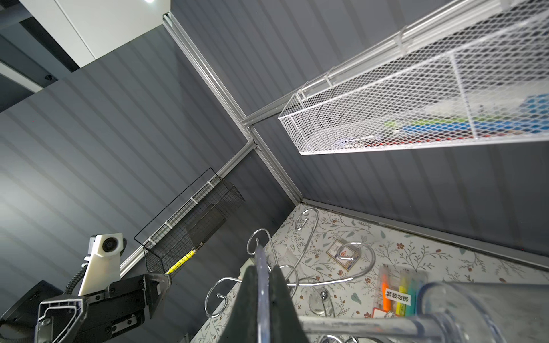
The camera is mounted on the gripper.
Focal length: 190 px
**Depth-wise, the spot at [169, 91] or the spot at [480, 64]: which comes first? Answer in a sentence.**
The spot at [480, 64] is nearer.

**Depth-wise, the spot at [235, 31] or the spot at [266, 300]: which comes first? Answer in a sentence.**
The spot at [266, 300] is nearer.

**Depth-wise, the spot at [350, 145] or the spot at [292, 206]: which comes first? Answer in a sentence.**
The spot at [350, 145] is nearer.

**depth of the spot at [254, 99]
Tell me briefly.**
Estimated at 732 mm.

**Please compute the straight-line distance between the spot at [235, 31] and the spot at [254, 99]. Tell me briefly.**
About 221 mm.

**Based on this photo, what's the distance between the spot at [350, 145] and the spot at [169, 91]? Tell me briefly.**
roughly 712 mm

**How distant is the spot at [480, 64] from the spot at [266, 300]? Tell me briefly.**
About 270 mm, straight-line.

